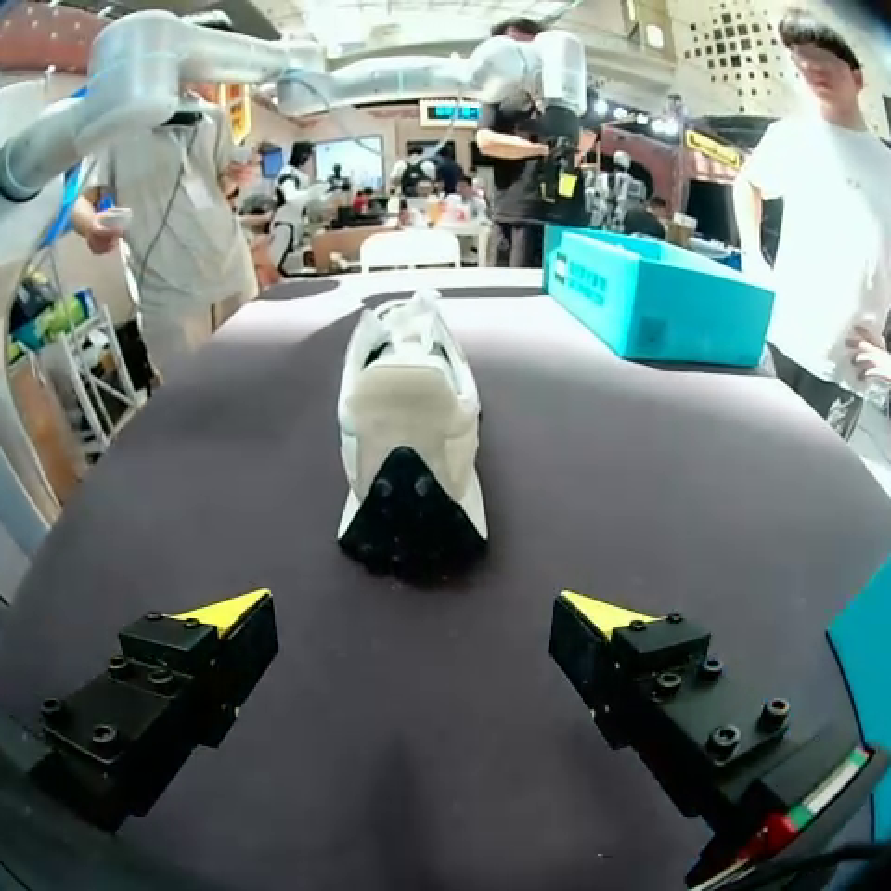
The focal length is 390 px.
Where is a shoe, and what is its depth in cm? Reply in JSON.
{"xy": [413, 520], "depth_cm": 20.8}
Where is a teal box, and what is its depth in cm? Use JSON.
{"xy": [659, 301], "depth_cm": 40.2}
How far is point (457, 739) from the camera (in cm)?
14.7
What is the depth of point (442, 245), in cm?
158.1
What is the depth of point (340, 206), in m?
2.52
